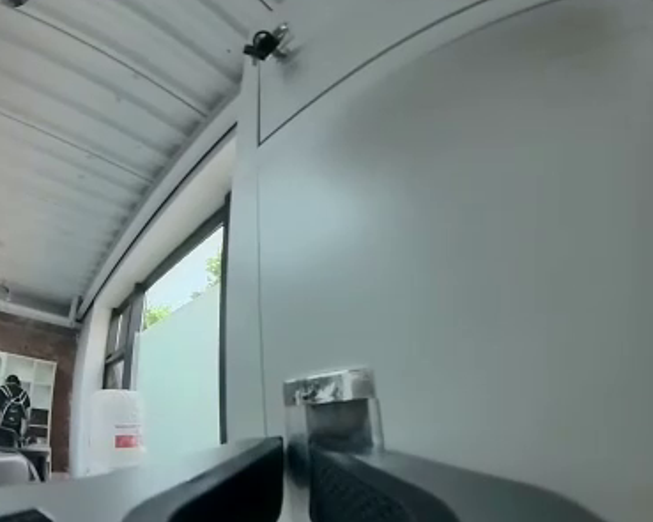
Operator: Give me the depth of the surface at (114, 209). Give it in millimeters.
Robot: approx. 1955mm
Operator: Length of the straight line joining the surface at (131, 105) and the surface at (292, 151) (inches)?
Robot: approx. 74.5in
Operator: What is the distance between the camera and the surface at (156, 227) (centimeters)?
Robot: approx. 187.5cm
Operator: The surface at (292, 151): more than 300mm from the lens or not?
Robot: no
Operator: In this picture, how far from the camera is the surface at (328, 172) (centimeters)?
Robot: approx. 13.5cm
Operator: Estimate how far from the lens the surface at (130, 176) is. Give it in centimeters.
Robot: approx. 174.7cm
